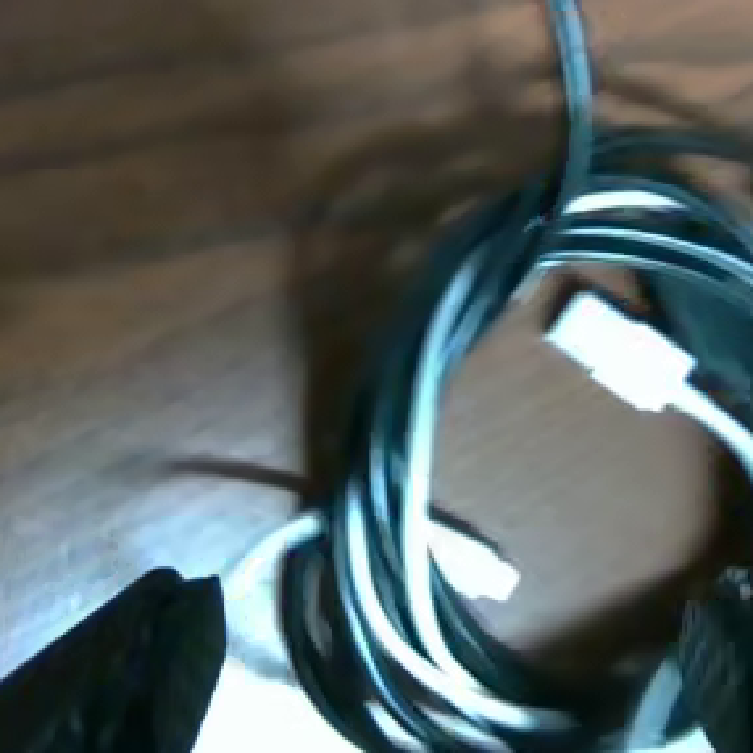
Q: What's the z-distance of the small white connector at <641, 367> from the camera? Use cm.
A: 17
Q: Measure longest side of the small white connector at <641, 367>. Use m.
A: 0.03
